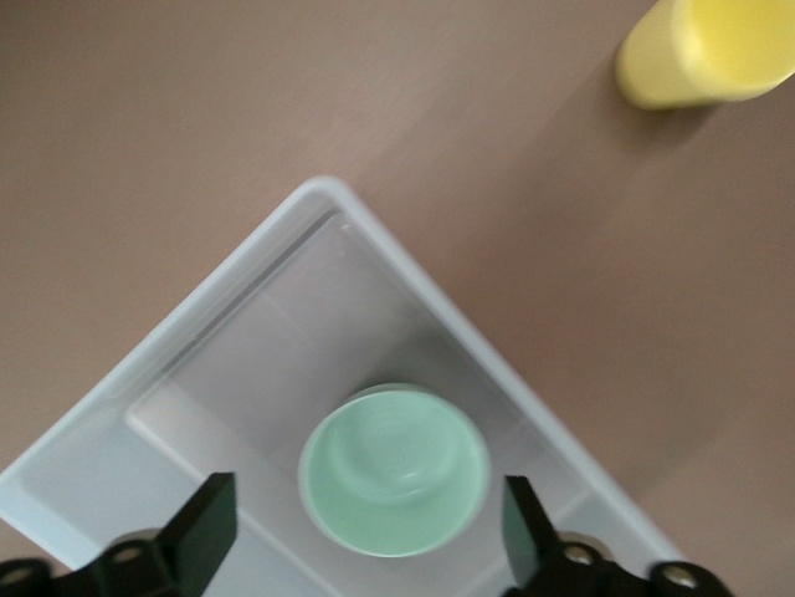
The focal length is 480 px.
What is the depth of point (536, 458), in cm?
36.6
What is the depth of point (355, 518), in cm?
35.3
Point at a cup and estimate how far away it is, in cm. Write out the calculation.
Location: (393, 469)
Edge pixels: (333, 412), (456, 535)
Size in the image = √((456 - 333)² + (535 - 412)²) = 174 px
True size ≈ 12.2 cm
Distance = focal length × true size / size in the image = 480 × 12.2 / 174 = 33.7 cm
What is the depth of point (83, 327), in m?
0.331
